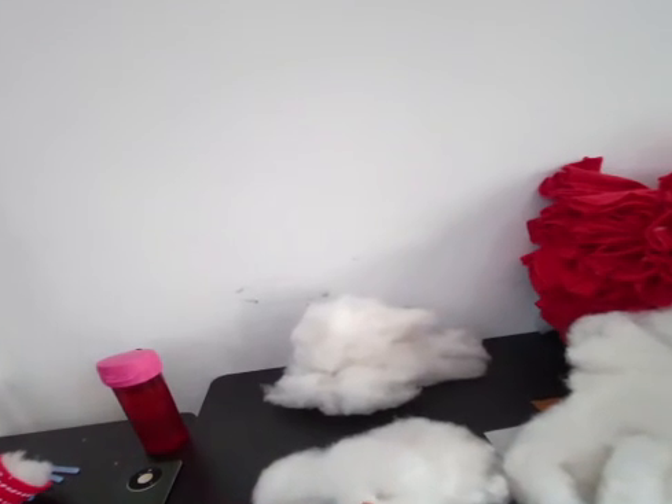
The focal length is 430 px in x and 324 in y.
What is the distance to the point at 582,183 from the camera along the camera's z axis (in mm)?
654

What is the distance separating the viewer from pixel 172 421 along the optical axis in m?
0.550

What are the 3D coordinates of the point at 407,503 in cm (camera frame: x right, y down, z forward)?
(6.3, 29.5, 35.4)

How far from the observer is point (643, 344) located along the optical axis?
0.441 meters

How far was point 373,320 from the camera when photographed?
582 millimetres

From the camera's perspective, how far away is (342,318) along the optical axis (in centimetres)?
57.3

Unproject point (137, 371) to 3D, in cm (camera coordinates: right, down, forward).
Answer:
(-24.4, 19.6, 50.3)

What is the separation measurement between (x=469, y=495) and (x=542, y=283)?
0.437 metres

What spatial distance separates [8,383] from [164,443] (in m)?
0.378

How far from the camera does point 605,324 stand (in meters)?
0.494

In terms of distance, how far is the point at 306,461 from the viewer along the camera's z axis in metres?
0.442

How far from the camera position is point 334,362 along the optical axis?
0.587 metres

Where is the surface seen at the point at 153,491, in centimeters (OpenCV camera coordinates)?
(-21.5, 37.5, 46.2)

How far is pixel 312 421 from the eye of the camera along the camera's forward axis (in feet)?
1.935
